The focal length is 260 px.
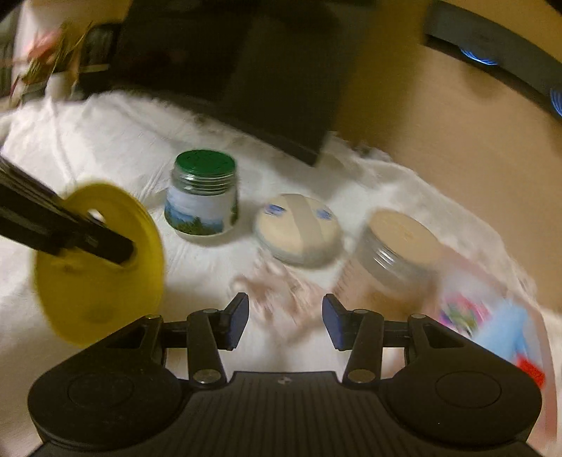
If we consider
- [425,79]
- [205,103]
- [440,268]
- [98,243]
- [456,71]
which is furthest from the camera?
[205,103]

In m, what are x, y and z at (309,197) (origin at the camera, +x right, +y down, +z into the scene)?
(0.031, -0.052, 0.332)

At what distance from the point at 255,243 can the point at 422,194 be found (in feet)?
0.718

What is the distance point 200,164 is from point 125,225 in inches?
4.99

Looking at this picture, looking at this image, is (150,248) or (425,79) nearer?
(150,248)

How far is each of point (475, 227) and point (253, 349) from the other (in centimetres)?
30.2

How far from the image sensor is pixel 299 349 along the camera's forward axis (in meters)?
0.210

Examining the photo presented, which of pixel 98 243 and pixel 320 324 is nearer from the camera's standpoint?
pixel 98 243

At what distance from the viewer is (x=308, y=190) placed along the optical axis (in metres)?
0.366

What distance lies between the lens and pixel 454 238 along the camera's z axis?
0.987ft

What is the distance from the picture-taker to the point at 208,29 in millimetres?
321

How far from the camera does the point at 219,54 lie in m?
0.325

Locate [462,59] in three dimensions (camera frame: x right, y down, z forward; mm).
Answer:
(250, -251, 243)

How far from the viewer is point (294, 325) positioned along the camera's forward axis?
0.750ft

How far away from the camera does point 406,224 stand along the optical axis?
0.692ft

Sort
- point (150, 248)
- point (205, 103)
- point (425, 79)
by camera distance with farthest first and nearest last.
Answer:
point (205, 103) → point (425, 79) → point (150, 248)

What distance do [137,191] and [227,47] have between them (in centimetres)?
24.8

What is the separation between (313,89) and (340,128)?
0.153 m

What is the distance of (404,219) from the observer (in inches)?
8.55

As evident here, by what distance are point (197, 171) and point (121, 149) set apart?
0.202 metres

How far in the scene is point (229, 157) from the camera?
10.89 inches

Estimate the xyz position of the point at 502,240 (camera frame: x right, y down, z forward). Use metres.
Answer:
(0.328, 0.004, 0.299)
